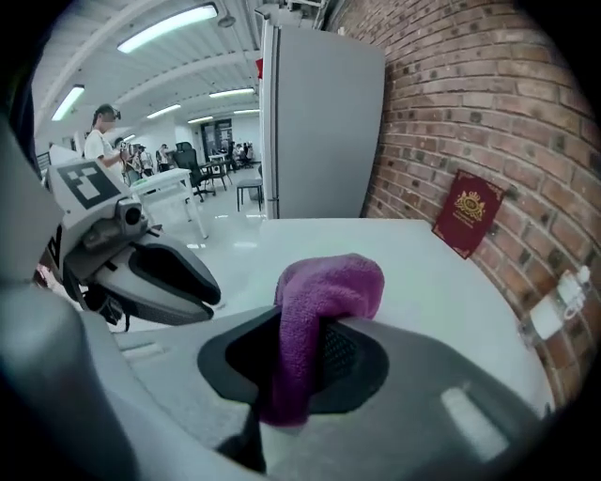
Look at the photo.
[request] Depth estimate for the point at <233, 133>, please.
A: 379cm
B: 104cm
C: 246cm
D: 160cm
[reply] A
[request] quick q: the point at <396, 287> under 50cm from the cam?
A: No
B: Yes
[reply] B
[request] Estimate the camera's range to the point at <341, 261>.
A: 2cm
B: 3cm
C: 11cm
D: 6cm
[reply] C
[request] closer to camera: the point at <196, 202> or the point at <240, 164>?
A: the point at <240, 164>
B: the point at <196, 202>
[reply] B
